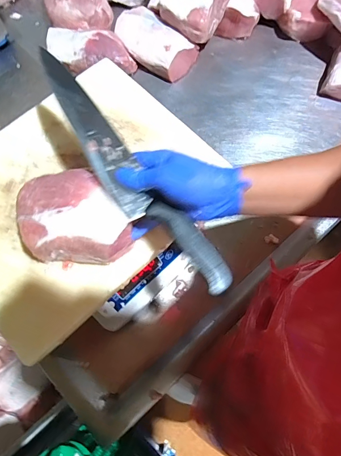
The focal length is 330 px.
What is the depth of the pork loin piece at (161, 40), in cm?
75.2
